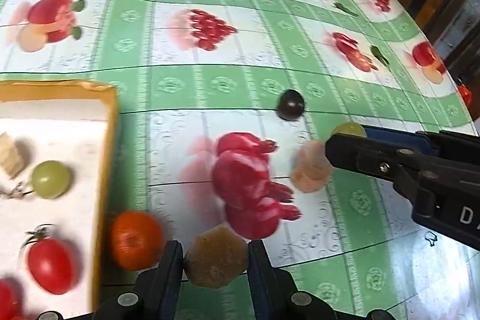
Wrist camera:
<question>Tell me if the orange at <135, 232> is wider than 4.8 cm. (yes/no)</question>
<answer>no</answer>
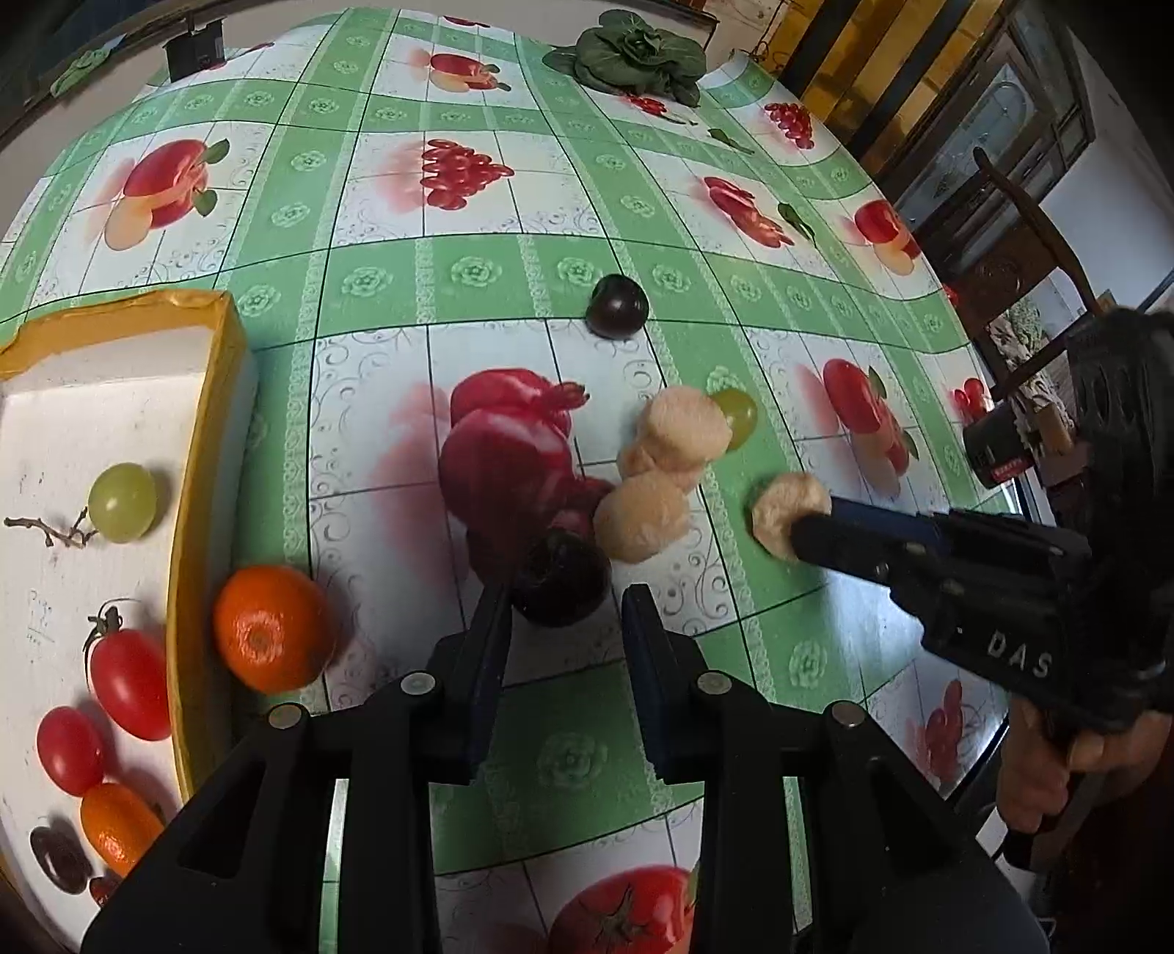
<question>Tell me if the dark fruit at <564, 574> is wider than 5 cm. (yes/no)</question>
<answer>no</answer>
